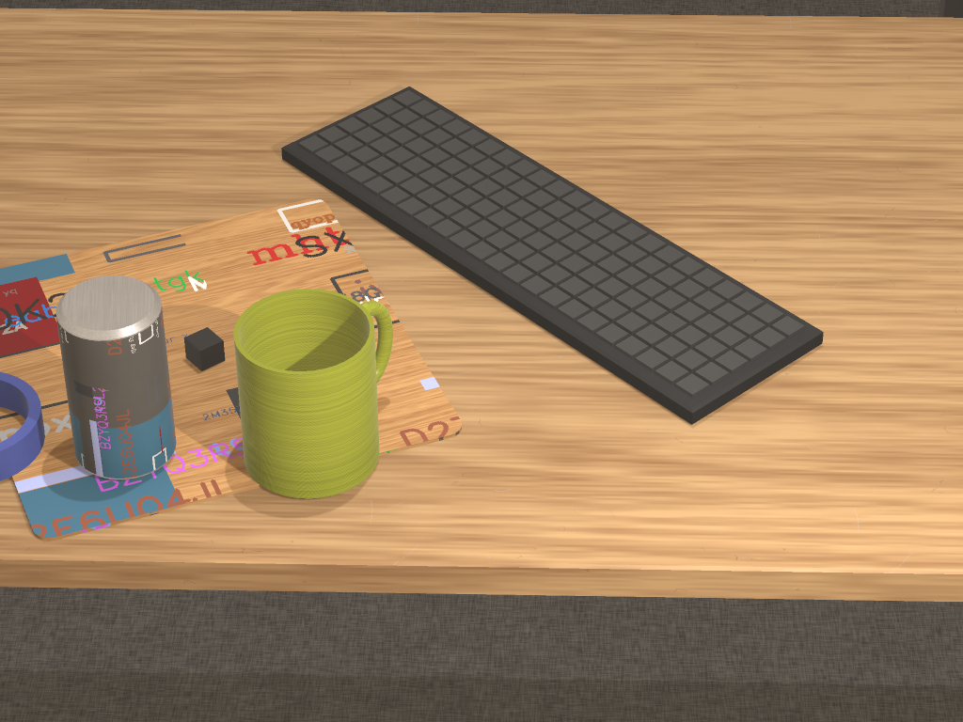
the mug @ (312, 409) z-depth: 1.6 metres.
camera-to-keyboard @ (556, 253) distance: 1.8 metres.
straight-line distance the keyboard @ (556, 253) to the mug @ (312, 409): 0.3 metres.
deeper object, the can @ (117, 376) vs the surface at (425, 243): The surface at (425, 243).
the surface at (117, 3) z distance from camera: 4.0 metres.
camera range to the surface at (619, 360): 1.7 metres.
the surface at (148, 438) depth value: 1.6 metres.
